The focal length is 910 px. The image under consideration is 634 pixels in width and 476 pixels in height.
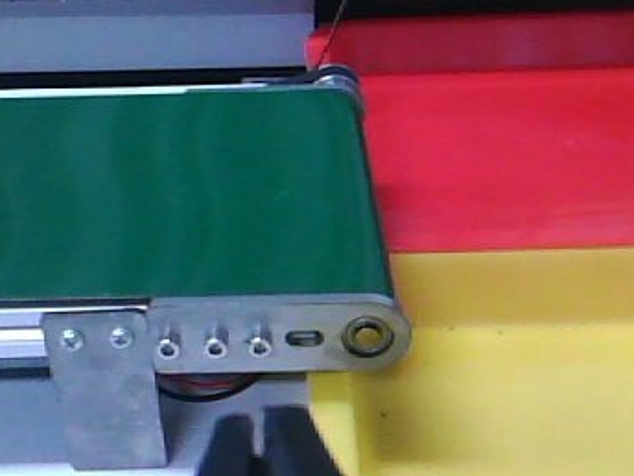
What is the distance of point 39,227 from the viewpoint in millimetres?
312

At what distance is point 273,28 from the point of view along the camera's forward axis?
0.565 metres

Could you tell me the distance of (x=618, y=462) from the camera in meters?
0.316

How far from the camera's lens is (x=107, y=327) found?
0.280 m

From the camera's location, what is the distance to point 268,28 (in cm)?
56.5

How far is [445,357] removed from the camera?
359 millimetres

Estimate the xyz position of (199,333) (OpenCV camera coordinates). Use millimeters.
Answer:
(-36, 29, 280)

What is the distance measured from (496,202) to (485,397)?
0.137 m

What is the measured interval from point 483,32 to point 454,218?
6.81 inches

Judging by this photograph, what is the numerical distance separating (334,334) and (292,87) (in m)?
0.158

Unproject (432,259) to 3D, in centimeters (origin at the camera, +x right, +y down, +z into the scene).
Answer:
(4.6, 0.8, 36.7)

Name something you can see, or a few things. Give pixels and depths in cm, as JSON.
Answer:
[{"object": "red tray", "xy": [592, 146], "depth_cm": 49.7}, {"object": "belt", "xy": [4, 209], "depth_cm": 32.2}]

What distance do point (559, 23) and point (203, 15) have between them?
0.708ft

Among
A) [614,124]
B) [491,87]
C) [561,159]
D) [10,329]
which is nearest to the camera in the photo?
[10,329]

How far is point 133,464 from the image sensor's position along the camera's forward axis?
1.023ft

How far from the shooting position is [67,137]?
0.368 meters

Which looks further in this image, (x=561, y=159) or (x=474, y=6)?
(x=474, y=6)

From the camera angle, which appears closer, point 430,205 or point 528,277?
point 528,277
